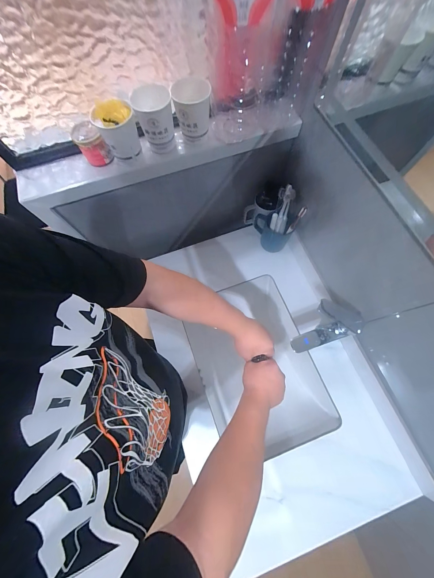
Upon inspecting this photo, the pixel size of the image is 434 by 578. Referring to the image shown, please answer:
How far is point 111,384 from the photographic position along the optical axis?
0.879ft

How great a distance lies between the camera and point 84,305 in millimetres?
254

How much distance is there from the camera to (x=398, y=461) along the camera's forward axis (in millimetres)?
502

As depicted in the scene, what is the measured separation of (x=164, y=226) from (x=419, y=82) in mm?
694

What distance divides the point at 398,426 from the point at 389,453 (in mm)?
65

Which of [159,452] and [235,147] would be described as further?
[235,147]

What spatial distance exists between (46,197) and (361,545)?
2.875 metres

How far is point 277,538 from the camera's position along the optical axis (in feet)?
1.574

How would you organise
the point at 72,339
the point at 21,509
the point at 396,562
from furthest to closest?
the point at 396,562 > the point at 72,339 > the point at 21,509

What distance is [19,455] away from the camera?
6.40 inches

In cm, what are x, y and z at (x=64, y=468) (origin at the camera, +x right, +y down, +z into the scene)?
(-12.9, 15.2, 18.4)

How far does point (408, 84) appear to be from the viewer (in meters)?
0.470

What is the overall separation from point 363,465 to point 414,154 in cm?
91.4

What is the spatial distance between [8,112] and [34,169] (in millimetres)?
89

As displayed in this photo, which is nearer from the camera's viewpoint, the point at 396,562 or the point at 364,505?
the point at 364,505

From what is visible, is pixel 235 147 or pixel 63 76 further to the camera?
pixel 235 147

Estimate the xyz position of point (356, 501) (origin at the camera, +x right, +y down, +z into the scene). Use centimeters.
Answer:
(31.1, 47.6, 48.6)

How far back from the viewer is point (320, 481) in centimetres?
50.7

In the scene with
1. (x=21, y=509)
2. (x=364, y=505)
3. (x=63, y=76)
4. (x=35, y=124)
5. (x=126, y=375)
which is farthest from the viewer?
(x=364, y=505)

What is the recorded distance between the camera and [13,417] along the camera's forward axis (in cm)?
16.9

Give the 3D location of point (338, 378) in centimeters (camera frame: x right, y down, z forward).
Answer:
(32.4, 24.0, 58.4)

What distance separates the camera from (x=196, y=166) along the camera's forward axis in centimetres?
48.5

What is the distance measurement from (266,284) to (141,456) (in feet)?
1.786
